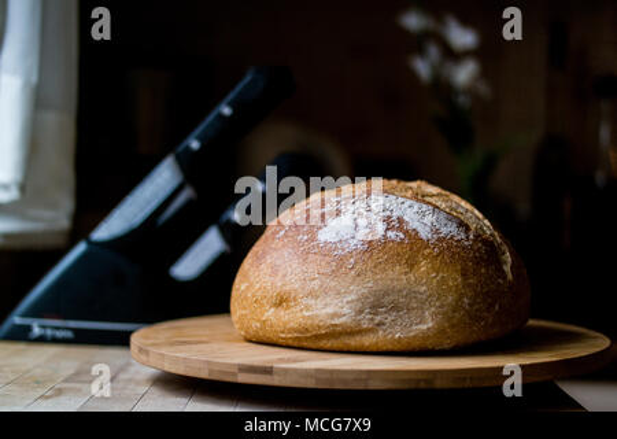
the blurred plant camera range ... 65.0 inches.
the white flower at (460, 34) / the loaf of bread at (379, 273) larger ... The loaf of bread.
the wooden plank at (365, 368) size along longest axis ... 13.1 inches.
